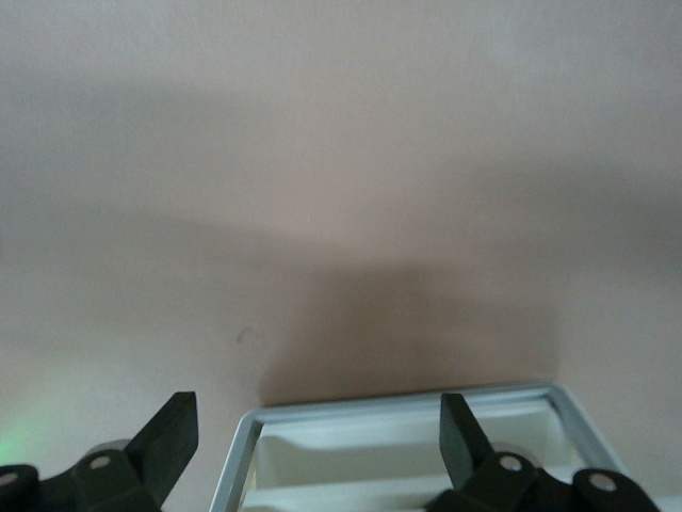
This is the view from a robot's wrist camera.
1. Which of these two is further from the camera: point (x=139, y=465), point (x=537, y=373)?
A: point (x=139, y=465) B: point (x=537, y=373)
B
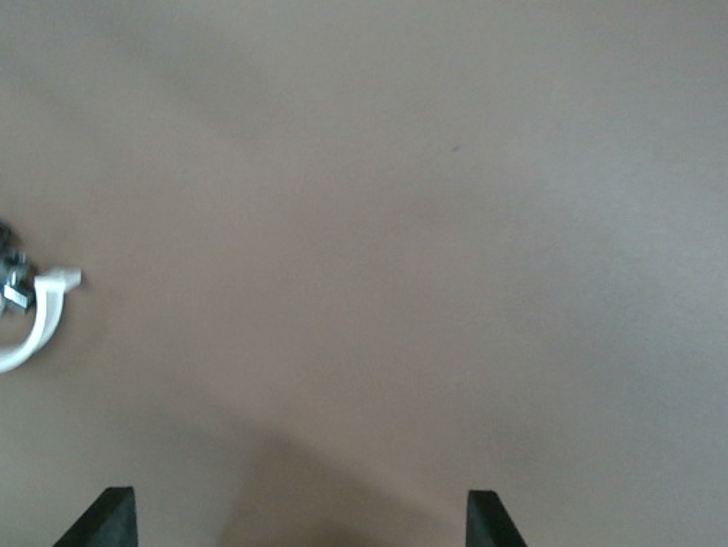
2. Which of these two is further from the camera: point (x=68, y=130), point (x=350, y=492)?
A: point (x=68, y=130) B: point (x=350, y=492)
B
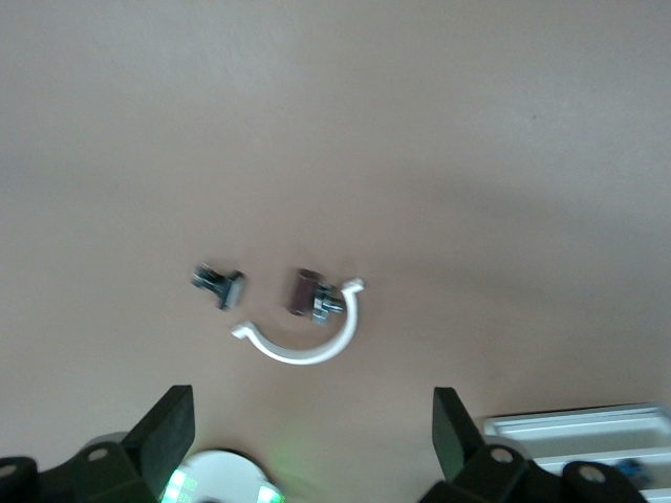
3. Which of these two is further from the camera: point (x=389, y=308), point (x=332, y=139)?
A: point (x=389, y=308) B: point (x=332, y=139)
A
